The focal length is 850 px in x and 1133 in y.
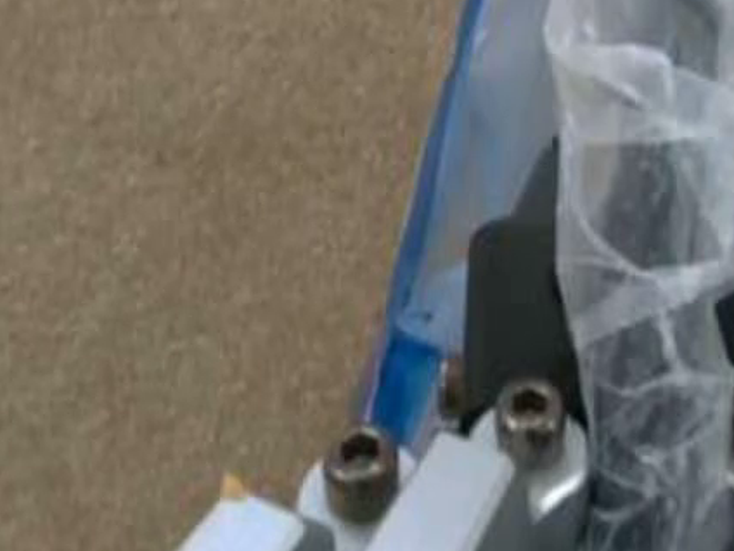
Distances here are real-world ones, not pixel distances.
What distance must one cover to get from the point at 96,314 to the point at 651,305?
312mm

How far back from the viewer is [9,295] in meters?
0.38

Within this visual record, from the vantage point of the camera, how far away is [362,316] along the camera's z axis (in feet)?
1.24

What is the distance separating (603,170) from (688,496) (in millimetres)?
31

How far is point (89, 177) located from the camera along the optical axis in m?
0.39

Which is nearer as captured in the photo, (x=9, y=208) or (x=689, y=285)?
(x=689, y=285)

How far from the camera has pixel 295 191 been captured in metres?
0.39

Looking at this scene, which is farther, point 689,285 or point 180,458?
point 180,458

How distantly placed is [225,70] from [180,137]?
3.2 cm

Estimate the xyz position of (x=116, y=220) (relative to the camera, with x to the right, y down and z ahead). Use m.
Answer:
(-0.105, -0.018, 0.386)

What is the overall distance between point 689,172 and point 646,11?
0.02 m

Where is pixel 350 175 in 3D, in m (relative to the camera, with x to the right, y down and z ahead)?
(-0.006, -0.035, 0.396)

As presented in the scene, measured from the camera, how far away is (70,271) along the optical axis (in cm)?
37.9

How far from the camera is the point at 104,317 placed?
0.38 meters

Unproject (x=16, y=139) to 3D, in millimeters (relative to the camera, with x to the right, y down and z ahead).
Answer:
(-149, -45, 393)

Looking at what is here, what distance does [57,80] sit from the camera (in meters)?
0.40

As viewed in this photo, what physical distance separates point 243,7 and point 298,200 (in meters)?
0.08

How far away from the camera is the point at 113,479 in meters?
0.36

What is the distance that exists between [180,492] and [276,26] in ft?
0.55

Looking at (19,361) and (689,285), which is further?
(19,361)

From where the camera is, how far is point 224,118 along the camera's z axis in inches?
15.78
